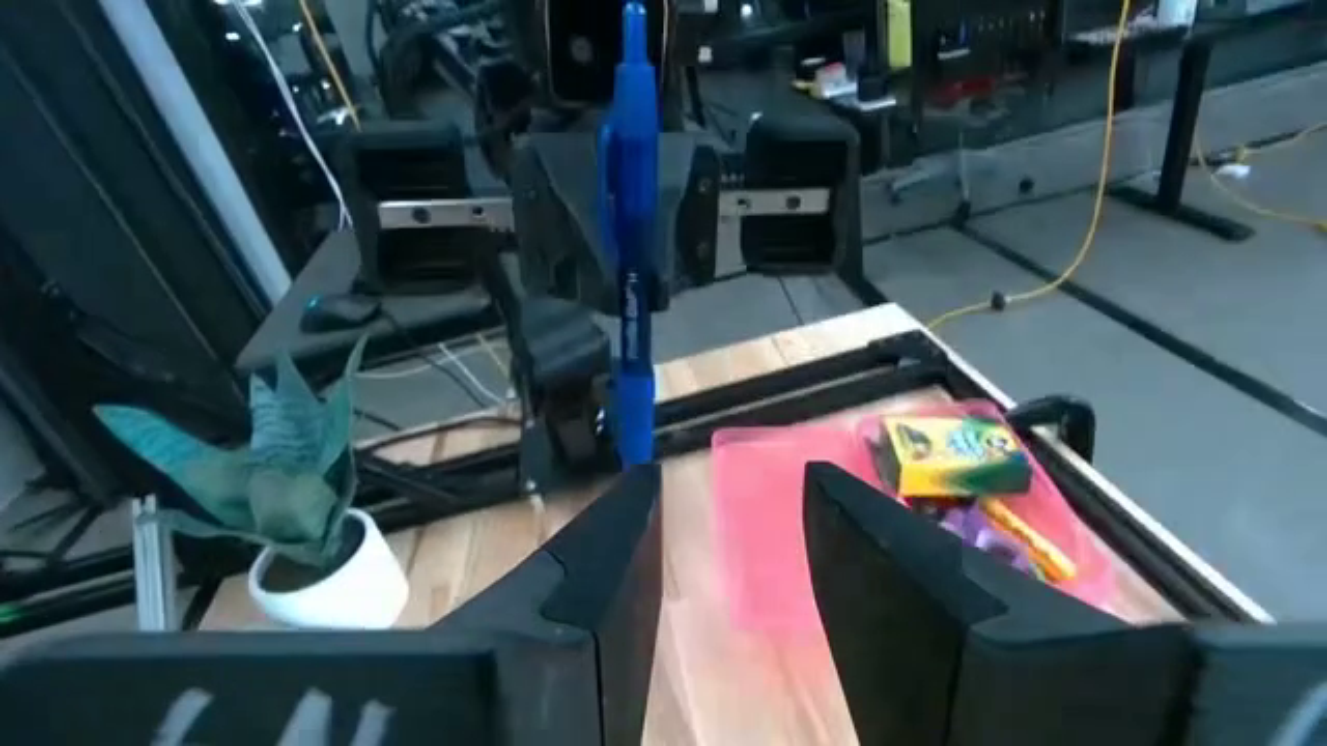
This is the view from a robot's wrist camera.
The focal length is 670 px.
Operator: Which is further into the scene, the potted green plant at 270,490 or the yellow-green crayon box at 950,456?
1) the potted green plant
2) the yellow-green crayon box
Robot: 2
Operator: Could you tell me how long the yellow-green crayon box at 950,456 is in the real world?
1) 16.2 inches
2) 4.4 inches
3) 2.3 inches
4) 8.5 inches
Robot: 2
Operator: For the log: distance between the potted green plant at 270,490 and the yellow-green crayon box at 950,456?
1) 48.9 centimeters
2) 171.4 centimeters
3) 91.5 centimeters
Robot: 1
